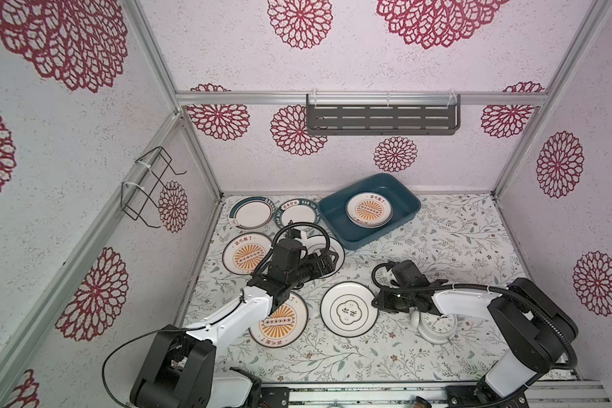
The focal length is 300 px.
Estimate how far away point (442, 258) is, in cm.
104.3
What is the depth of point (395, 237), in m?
1.10
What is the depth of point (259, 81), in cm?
92.9
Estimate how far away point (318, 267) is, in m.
0.77
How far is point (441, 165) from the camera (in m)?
1.20
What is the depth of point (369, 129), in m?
0.96
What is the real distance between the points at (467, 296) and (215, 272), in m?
0.81
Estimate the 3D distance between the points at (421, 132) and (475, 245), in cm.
45.4
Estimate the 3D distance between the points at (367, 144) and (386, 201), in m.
0.23
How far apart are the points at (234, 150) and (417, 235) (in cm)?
76.4
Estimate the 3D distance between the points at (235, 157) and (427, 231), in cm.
79.3
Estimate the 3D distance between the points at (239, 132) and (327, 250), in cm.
62.2
